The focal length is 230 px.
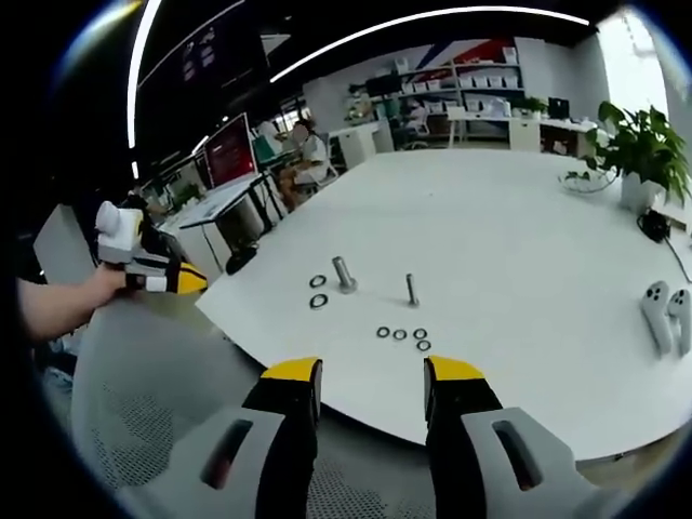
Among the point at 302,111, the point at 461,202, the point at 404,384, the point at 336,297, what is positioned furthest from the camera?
the point at 302,111

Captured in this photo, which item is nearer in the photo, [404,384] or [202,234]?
[404,384]

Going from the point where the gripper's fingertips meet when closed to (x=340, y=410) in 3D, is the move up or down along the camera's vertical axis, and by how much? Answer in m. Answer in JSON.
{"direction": "down", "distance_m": 0.130}

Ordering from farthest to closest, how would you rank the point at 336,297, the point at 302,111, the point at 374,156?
the point at 302,111
the point at 374,156
the point at 336,297

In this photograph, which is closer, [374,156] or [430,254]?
[430,254]

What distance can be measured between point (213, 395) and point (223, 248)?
2127 millimetres

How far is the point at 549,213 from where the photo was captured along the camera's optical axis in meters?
0.419

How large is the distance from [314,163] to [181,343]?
239.7 cm

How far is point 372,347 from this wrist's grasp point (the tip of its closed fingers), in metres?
0.185

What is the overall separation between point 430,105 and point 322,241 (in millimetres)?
5456

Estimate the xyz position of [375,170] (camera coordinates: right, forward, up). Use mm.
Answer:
(53, 979, 402)

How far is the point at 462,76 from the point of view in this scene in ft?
11.299

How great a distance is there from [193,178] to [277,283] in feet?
15.073

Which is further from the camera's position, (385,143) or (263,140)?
(385,143)

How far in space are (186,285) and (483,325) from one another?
412mm

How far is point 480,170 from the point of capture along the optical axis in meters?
0.717

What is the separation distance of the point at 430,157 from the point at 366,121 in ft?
13.640

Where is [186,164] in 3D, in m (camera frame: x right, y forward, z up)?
(-3.670, 3.365, 1.955)

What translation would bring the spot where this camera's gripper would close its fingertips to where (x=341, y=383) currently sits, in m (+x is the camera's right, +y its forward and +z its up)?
(-0.041, 0.139, -0.107)

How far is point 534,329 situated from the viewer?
9.39 inches

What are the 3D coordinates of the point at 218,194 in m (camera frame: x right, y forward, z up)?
(-0.594, 0.774, 0.268)

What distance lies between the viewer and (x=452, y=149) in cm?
101.3

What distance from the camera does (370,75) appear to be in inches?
166.46

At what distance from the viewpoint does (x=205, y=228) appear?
1.809 meters

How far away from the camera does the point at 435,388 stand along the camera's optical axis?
0.256 ft

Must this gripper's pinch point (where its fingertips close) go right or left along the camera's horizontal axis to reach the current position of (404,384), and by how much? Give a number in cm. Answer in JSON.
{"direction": "right", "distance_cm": 3.8}

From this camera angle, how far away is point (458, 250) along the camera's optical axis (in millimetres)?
411
